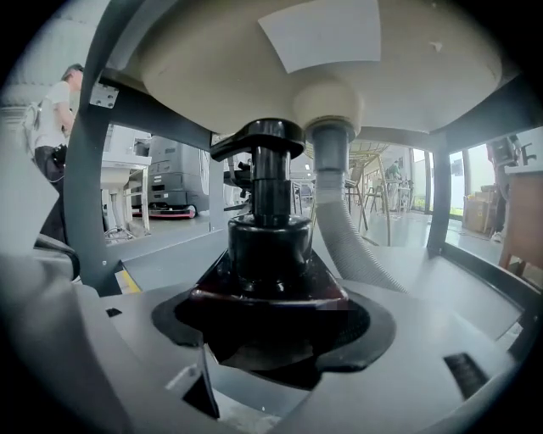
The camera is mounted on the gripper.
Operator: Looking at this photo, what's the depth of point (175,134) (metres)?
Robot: 0.227
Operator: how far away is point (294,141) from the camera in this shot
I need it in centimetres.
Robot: 6.9
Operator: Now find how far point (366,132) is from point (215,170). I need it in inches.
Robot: 16.4
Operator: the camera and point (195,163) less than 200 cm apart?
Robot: yep
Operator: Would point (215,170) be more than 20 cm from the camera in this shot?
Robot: yep
